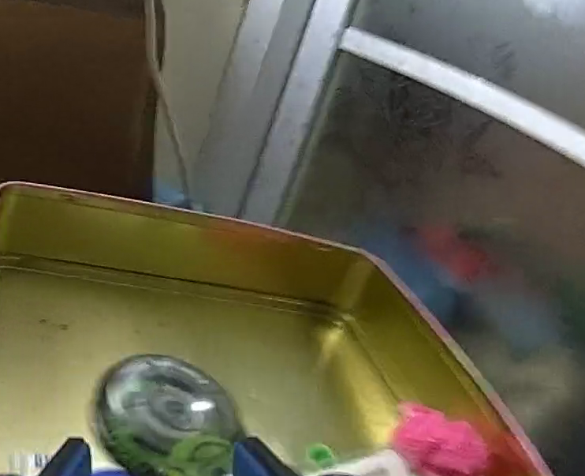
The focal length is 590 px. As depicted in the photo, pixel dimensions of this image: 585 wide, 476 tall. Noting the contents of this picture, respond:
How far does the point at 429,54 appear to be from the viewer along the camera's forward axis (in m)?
0.510

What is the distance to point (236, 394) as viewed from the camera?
1.148ft

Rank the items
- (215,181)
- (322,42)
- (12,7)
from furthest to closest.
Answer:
(215,181), (322,42), (12,7)

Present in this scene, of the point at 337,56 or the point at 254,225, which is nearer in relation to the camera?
the point at 254,225

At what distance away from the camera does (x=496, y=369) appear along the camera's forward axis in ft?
1.624

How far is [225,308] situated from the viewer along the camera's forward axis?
431 mm

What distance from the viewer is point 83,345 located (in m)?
0.330

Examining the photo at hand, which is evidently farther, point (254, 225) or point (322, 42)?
point (322, 42)

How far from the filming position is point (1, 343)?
0.983 ft

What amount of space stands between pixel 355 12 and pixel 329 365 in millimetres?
340

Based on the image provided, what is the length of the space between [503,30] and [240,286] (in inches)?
12.46

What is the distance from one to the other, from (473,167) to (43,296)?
36.4cm

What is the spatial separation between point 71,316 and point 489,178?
1.165ft

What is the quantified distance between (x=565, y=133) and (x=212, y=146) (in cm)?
34.9

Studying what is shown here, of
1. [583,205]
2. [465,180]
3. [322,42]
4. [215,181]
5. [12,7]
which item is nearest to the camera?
[12,7]

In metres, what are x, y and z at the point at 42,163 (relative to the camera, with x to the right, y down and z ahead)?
(-0.190, -0.061, 0.423)

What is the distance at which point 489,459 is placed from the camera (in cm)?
31.8

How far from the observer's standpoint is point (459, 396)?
35.6 centimetres

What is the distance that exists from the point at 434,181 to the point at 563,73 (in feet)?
0.509

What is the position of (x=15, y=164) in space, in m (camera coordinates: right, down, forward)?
(-0.205, -0.060, 0.403)

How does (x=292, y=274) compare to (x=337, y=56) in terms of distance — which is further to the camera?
(x=337, y=56)

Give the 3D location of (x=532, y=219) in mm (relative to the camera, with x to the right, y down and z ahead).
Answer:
(204, -20, 467)

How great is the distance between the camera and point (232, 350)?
392 millimetres
